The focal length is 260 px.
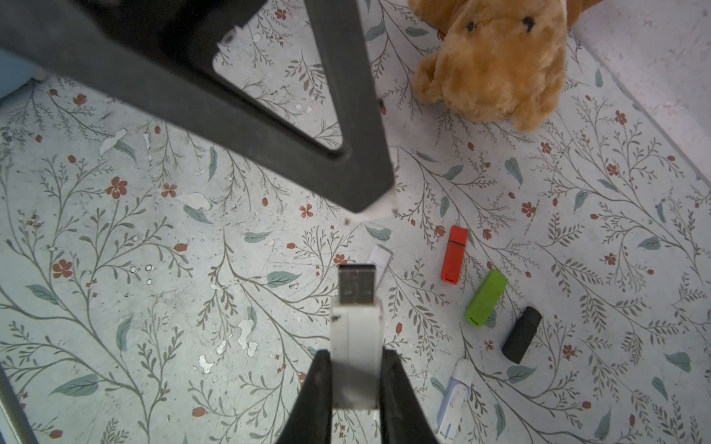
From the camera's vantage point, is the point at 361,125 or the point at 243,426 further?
the point at 243,426

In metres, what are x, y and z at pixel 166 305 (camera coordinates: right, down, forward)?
(-0.169, 0.069, 0.230)

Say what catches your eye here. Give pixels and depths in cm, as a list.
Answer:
- usb drive [356,353]: 8.6 cm
- teddy bear [496,54]: 22.8 cm
- table [150,234]: 24.0 cm

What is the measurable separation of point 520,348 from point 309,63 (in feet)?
1.185

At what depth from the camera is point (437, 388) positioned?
244mm

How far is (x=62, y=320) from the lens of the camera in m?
0.218

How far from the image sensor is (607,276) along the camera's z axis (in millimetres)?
289

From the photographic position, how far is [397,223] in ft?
0.890

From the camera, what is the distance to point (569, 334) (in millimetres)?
270

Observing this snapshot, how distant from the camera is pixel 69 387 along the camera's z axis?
210 mm

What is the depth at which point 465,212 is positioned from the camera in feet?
0.929

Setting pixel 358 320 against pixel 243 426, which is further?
pixel 243 426

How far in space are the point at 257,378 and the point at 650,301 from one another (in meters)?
0.426

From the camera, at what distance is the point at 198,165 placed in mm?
258

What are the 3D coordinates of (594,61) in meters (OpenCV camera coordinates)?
(0.330, -0.207, 0.351)

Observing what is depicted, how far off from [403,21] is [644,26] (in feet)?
1.048

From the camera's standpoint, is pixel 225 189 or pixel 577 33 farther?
pixel 577 33

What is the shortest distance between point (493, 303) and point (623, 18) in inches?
16.19
